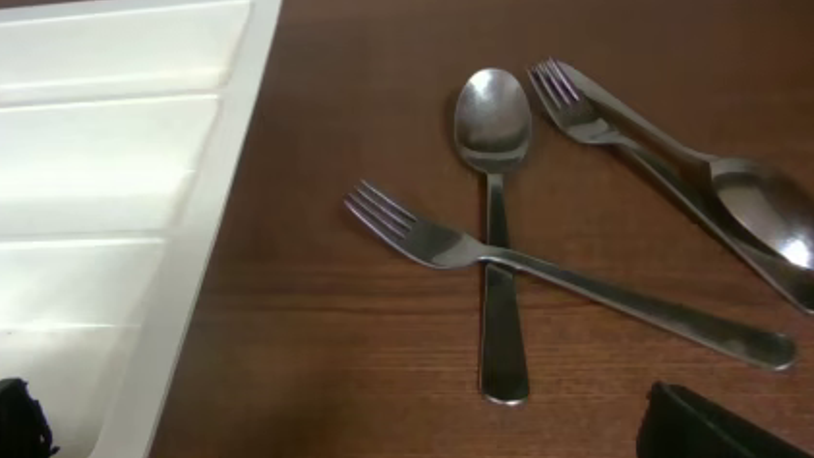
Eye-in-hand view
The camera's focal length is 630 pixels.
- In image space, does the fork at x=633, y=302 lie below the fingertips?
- No
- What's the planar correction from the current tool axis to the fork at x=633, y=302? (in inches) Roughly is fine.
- 5 in to the right, then 3 in down
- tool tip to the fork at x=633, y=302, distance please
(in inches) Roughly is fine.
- 8 in
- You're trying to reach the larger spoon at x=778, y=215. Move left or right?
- Right
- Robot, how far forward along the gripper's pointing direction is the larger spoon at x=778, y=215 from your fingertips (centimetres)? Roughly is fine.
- 17 cm
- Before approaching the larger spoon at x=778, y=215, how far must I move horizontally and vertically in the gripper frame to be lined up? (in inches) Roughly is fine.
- 8 in to the right, then 2 in down
